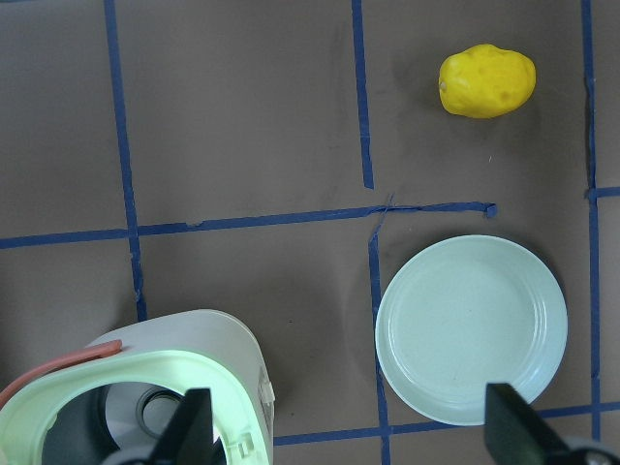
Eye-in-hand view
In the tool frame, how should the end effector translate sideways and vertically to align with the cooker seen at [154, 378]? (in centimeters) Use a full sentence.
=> The in-plane displacement from the gripper axis to the cooker seen at [154, 378] amounts to 11.7cm left and 5.1cm down.
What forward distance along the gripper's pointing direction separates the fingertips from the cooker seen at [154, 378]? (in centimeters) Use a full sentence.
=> Along the gripper's pointing direction, the cooker seen at [154, 378] lies ahead of the fingertips by 13.3cm.
